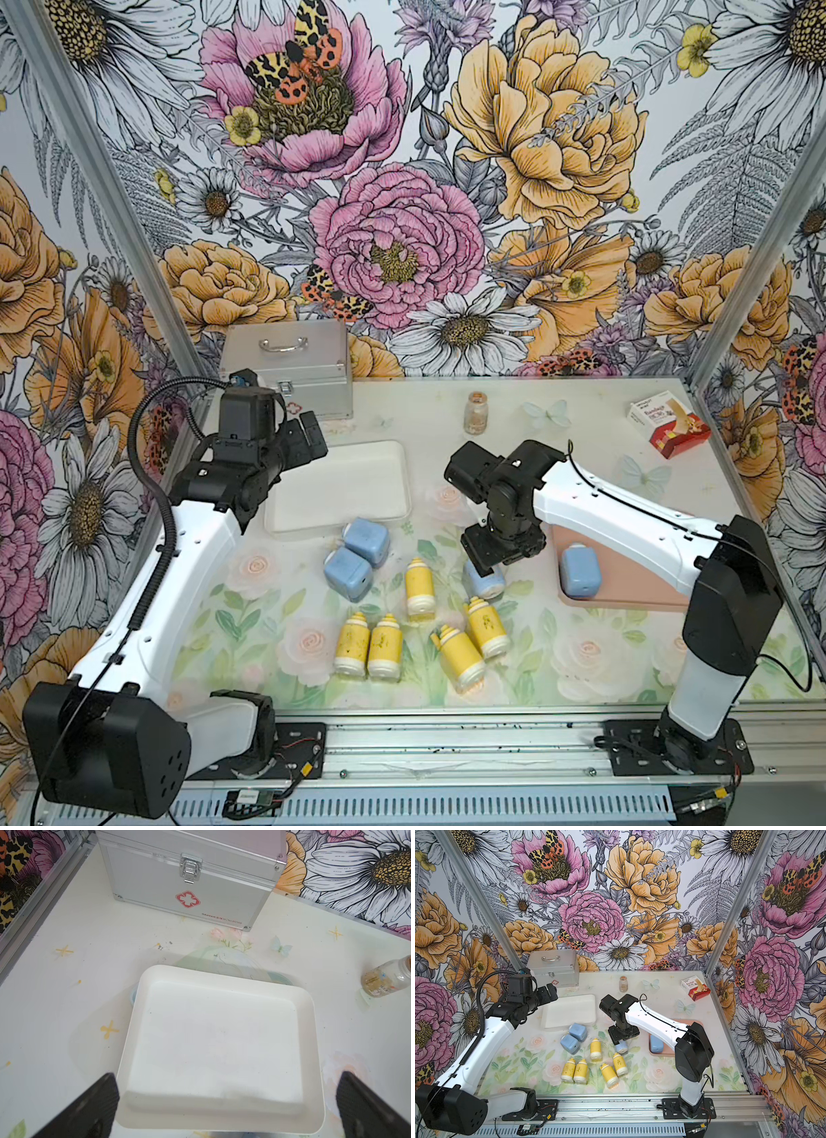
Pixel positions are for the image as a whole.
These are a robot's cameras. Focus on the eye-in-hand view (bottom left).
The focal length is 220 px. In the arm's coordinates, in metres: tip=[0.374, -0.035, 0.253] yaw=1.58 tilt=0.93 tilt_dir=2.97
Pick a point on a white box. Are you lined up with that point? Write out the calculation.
White box: pixel (221, 1123)
Spot straight below the gripper: (190, 1076)
Gap right in the picture ≈ 0.044 m
Gap up in the picture ≈ -0.052 m
Picture right, in the arm's axes = (cos(yaw), sin(yaw)) = (cos(1.58), sin(1.58)) = (-0.009, 1.000)
Picture up, in the arm's axes = (-sin(yaw), cos(yaw)) = (-1.000, -0.009)
Move = gap right × picture right + gap up × picture up = 0.044 × (-0.009, 1.000) + (-0.052) × (-1.000, -0.009) = (0.052, 0.044) m
Goal = tip + move = (0.374, -0.035) + (0.052, 0.044) = (0.426, 0.009) m
Length of the move = √(0.052² + 0.044²) = 0.068 m
Lined up (within 0.02 m)? 0.068 ≥ 0.02, so no
